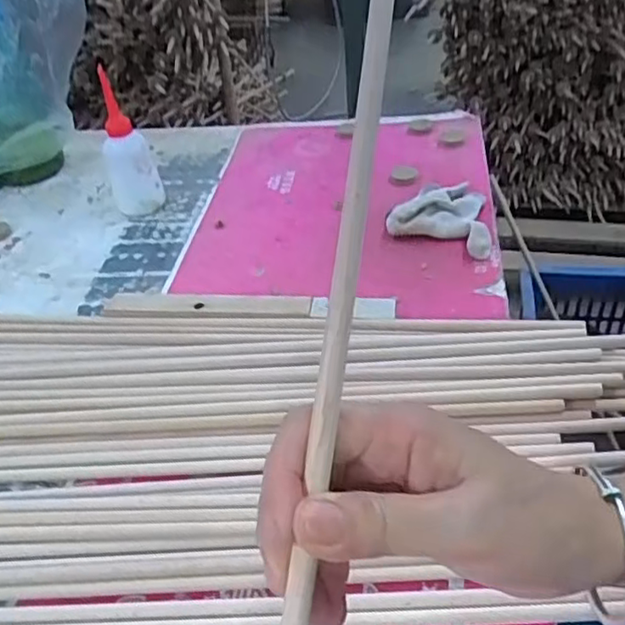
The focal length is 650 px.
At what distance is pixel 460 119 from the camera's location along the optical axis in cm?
91.2

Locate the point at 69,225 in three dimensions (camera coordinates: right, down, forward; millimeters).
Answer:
(-307, -110, 821)

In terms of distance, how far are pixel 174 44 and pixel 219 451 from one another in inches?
42.49

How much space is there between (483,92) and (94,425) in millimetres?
1442

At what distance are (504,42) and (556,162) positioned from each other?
33.2cm

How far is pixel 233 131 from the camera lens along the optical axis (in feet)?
3.20

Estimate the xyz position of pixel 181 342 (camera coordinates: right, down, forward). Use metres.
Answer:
(-0.121, 0.028, 0.600)

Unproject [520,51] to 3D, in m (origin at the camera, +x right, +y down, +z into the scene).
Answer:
(0.489, -0.616, 1.534)

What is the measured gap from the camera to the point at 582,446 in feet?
1.58

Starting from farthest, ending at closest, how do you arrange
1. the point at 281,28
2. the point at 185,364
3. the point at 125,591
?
1. the point at 281,28
2. the point at 185,364
3. the point at 125,591

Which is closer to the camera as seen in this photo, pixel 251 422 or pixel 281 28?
pixel 251 422

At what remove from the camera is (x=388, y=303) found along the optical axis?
0.62 m

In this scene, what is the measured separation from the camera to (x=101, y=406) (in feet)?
1.80

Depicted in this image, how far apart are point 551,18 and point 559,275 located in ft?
2.35

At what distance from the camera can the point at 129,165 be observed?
78.9 centimetres

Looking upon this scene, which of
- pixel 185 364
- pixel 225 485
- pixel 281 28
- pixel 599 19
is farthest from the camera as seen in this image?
pixel 281 28

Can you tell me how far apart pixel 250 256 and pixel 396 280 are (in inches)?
6.85

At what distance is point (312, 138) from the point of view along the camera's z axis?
0.94 metres

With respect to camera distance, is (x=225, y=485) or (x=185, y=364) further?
(x=185, y=364)

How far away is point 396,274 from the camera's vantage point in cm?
67.2

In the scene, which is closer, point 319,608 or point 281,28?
point 319,608

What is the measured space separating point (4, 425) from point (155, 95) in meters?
1.05

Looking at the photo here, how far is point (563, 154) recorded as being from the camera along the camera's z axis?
163.1 centimetres
